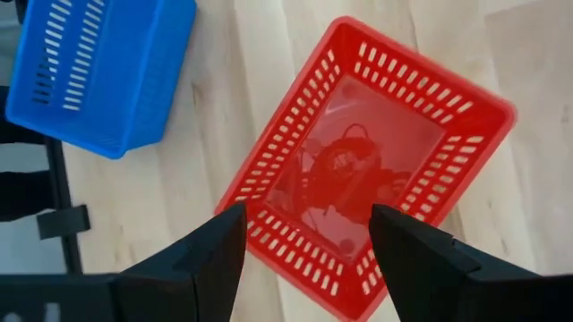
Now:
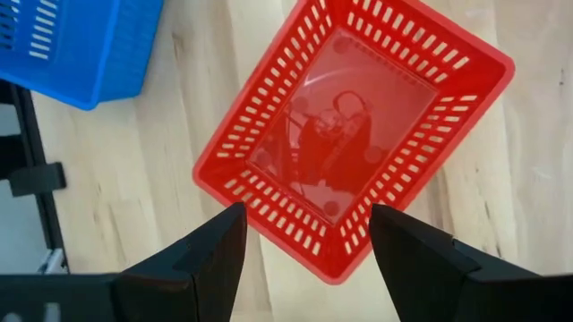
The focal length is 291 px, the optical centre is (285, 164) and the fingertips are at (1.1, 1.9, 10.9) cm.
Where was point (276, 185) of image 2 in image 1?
[291, 225]
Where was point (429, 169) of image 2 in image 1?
[442, 208]
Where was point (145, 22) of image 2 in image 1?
[167, 76]
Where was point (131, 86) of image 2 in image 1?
[154, 134]
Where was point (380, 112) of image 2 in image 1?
[390, 149]
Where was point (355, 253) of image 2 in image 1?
[374, 294]
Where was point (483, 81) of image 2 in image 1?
[488, 125]
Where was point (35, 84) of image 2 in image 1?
[66, 135]
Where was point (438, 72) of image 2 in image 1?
[443, 115]
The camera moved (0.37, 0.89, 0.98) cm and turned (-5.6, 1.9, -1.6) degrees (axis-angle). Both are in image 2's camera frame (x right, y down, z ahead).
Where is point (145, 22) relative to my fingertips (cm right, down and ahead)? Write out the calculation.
Match in image 1: (167, 76)
Lens distortion: small
With the camera's turn undone = (167, 76) rotated by (5.6, -1.9, 1.6) degrees = (154, 39)
Disparity in y = 39 - 22 = 17 px
Pixels from centre = 39 - 164 = -125 px
Depth = (focal length * move down - pixels from centre * move ahead) / disparity = (291 * 0.89 - (-125) * 0.98) / 17 = (258.99 - (-122.5)) / 17 = 381.49 / 17 = 22.4 cm
Right of the camera = (x - centre x) * depth / focal length = (145 - 285) * 22.4 / 291 = -10.8 cm
Down from the camera = (y - centre y) * depth / focal length = (22 - 164) * 22.4 / 291 = -10.9 cm
Offset = (right, down, depth) - fingertips = (-10.8, -10.9, 22.4) - (1.1, 1.9, 10.9) = (-11.9, -12.8, 11.5) cm
Between the fingers? no
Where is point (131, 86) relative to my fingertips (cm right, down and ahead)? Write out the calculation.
Match in image 1: (154, 134)
Lens distortion: small
With the camera's turn undone = (154, 134) rotated by (5.6, -1.9, 1.6) degrees = (141, 100)
Disparity in y = 100 - 86 = 14 px
Pixels from centre = 100 - 164 = -64 px
Depth = (focal length * move down - pixels from centre * move ahead) / disparity = (291 * 0.89 - (-64) * 0.98) / 14 = (258.99 - (-62.72)) / 14 = 321.71 / 14 = 23.0 cm
Right of the camera: about -12.4 cm
Down from the camera: about -6.2 cm
Offset = (right, down, depth) - fingertips = (-12.4, -6.2, 23.0) - (1.1, 1.9, 10.9) = (-13.5, -8.1, 12.1) cm
Between the fingers? no
